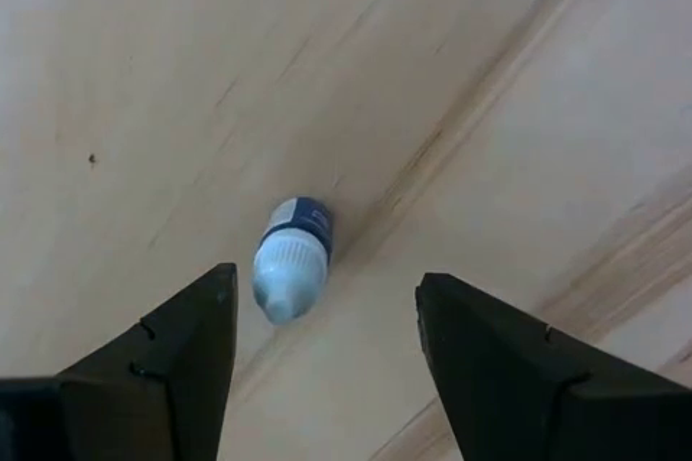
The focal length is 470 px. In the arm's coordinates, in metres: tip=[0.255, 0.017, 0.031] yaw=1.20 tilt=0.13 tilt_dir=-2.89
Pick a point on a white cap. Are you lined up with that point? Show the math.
White cap: pixel (293, 255)
Going straight down, the gripper lands at: (332, 247)
Gap right in the image ≈ -0.008 m
Gap up in the image ≈ 0.010 m
Image right, in the arm's axes = (cos(yaw), sin(yaw)) = (cos(1.20), sin(1.20)) = (0.362, 0.932)
Image up, in the arm's axes = (-sin(yaw), cos(yaw)) = (-0.932, 0.362)
Move = gap right × image right + gap up × image up = -0.008 × (0.362, 0.932) + 0.010 × (-0.932, 0.362) = (-0.012, -0.004) m
Target = tip + move = (0.255, 0.017) + (-0.012, -0.004) = (0.243, 0.013) m
Distance to move = √((-0.012)² + (-0.004)²) = 0.013 m
Lined up (within 0.02 m)? 0.013 < 0.02, so yes
